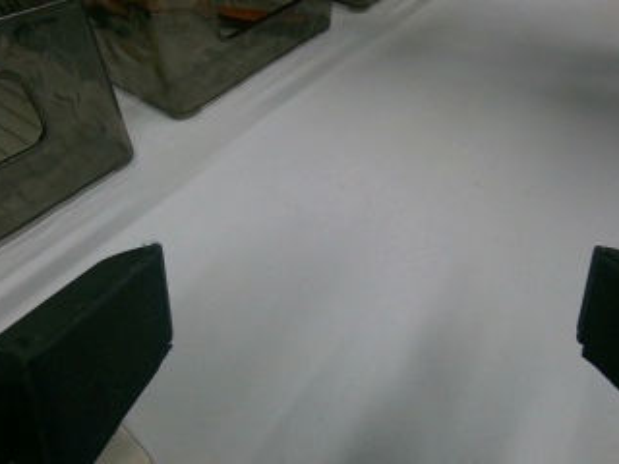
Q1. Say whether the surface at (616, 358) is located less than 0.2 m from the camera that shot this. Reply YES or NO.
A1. YES.

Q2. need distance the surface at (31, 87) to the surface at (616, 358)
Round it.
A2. Roughly 0.19 m.

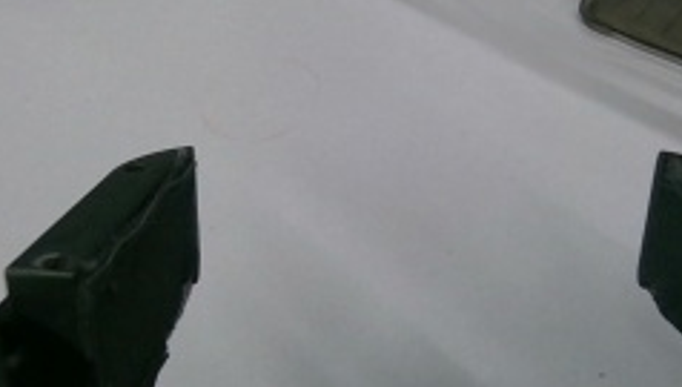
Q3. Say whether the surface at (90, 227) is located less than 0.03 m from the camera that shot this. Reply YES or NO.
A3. NO.

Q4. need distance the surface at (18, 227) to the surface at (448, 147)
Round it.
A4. Roughly 0.12 m.

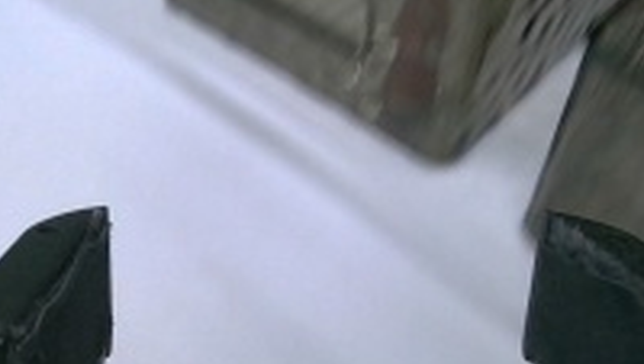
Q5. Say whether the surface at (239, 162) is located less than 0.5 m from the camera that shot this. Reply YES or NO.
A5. YES.

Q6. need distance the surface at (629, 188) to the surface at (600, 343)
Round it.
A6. Roughly 0.11 m.

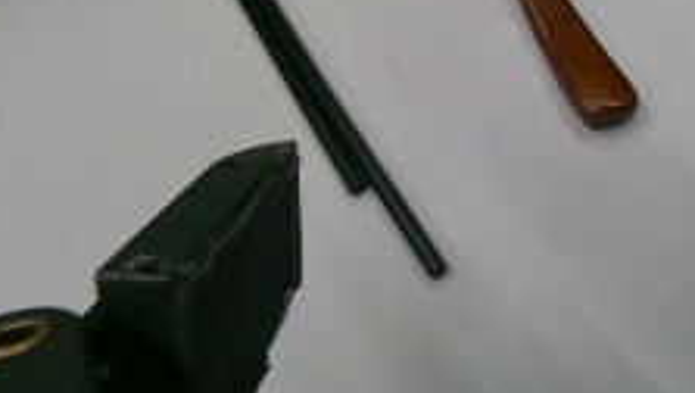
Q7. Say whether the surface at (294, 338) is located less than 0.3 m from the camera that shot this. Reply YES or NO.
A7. YES.

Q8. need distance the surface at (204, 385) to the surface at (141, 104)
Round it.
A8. Roughly 0.15 m.

